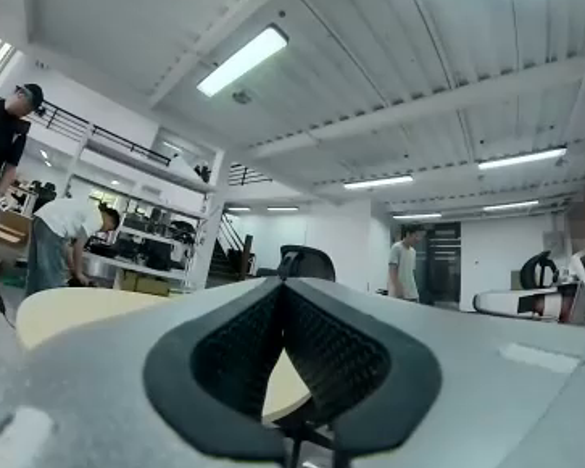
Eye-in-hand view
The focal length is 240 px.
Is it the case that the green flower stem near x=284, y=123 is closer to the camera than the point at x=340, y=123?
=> not in frame
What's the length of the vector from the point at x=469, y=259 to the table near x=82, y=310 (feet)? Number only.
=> 25.1
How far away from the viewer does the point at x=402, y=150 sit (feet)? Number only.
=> 11.2
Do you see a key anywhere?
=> no
